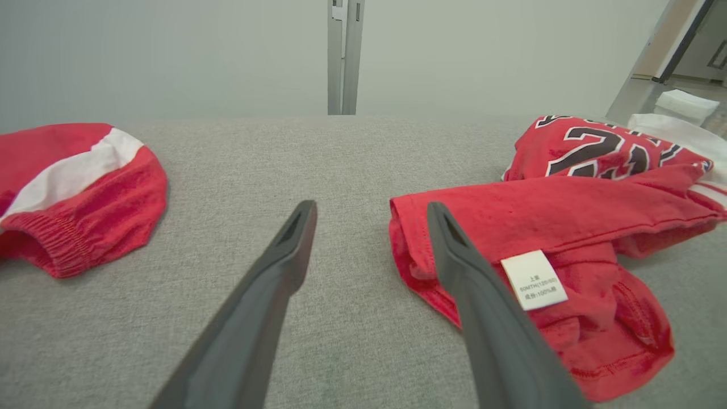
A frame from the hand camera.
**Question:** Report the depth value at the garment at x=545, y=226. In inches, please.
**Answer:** 6.8

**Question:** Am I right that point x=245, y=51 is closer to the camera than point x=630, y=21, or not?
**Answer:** Yes

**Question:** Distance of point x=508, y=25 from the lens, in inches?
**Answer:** 27.3

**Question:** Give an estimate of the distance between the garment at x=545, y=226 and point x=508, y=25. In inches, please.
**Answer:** 29.2

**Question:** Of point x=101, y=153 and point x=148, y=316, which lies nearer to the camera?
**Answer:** point x=148, y=316

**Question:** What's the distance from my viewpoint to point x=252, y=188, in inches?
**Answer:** 9.9

